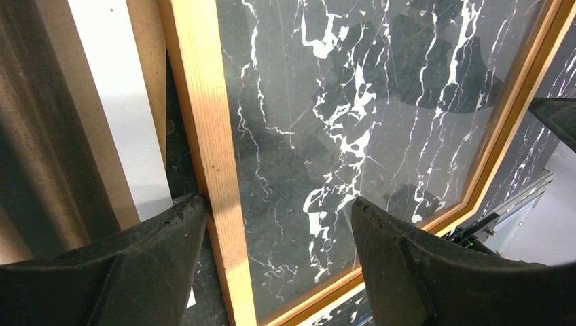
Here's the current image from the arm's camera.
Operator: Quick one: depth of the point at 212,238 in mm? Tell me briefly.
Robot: 173 millimeters or so.
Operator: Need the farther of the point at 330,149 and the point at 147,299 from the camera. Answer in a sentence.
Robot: The point at 330,149 is farther.
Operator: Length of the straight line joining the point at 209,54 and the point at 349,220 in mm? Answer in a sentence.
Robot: That's roughly 191 millimeters.
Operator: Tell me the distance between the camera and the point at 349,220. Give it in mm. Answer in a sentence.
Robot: Its depth is about 257 millimeters.
